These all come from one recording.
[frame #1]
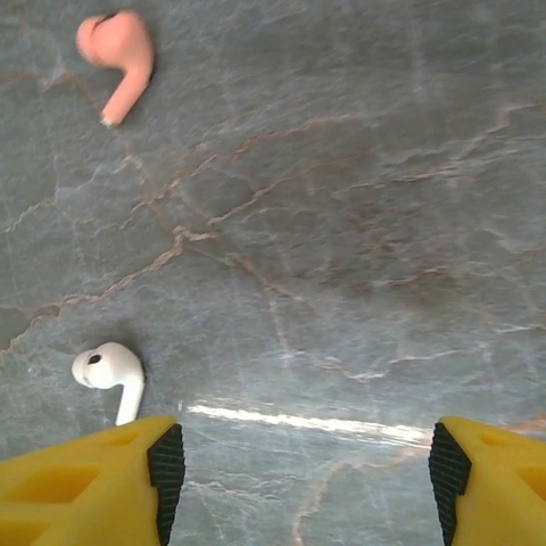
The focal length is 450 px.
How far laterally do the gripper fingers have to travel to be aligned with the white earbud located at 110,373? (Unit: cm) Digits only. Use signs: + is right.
-6.4
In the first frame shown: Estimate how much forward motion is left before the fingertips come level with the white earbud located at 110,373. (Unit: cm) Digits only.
4.7
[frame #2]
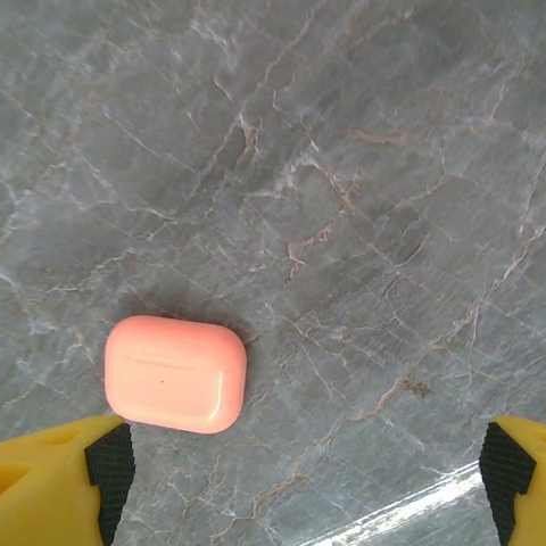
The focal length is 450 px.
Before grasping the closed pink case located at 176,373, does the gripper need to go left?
yes
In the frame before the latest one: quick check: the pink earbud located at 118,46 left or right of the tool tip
left
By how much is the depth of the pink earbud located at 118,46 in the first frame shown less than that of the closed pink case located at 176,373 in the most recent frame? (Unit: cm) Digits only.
4.5
